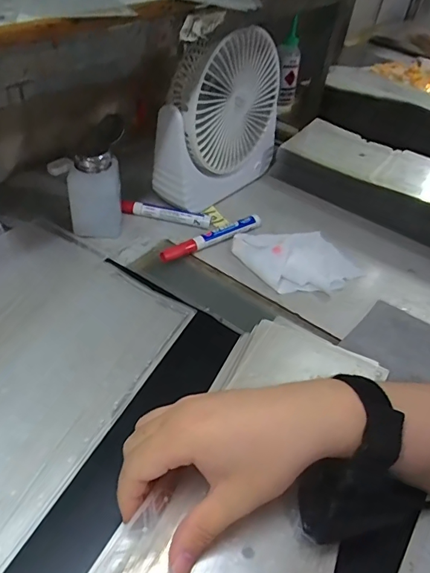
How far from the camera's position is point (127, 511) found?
0.275 meters

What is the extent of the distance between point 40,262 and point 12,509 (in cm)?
25.0

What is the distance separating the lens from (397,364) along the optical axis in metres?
0.431

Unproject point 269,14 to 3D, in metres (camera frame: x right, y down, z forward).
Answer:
(0.064, -0.317, 0.522)

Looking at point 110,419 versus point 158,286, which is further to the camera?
point 158,286

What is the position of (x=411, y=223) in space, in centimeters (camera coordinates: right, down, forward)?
(25.6, -8.2, 57.6)

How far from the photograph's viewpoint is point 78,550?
0.297 meters

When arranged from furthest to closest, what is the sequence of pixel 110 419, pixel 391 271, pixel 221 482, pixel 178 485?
pixel 391 271
pixel 110 419
pixel 178 485
pixel 221 482

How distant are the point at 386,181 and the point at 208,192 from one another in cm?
23.1

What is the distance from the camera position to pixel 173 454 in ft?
0.860

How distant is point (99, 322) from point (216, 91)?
0.289m

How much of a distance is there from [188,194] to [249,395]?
32.6 cm

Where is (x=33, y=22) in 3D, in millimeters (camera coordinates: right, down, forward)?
(-111, -162, 275)

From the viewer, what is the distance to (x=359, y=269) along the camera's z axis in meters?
0.530

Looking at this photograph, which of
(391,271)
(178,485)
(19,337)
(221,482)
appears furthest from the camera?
(391,271)

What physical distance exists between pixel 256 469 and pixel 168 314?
0.226 m

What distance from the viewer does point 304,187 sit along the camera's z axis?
656 mm

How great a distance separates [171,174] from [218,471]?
379 mm

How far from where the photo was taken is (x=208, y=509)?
0.861ft

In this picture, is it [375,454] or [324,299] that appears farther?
[324,299]

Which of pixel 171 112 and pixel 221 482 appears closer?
pixel 221 482

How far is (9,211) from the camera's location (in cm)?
55.4

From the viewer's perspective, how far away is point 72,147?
746 millimetres
